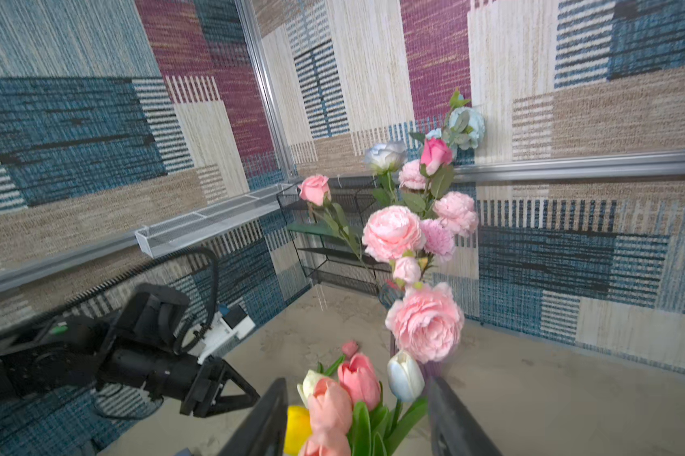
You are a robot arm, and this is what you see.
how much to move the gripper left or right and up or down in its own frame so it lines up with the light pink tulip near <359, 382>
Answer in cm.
Move the gripper 0.1 cm to the left and 11.3 cm down.
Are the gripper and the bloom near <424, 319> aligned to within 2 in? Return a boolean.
False
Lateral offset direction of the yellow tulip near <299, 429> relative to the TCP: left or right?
I'd say left.
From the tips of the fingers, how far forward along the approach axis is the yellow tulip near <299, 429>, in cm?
Looks like 7.4 cm.
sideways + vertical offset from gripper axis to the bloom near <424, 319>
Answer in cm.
The in-plane displacement from the gripper axis to the bloom near <424, 319> amounts to 5.9 cm to the right and 8.8 cm down.
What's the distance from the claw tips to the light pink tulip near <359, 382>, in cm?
The gap is 14.6 cm.
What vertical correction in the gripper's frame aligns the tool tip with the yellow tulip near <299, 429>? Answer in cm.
The gripper's vertical error to the yellow tulip near <299, 429>, expressed in its own frame, is 14.4 cm down.
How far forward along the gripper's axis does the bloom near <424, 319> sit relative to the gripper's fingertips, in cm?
13.6 cm in the pointing direction.
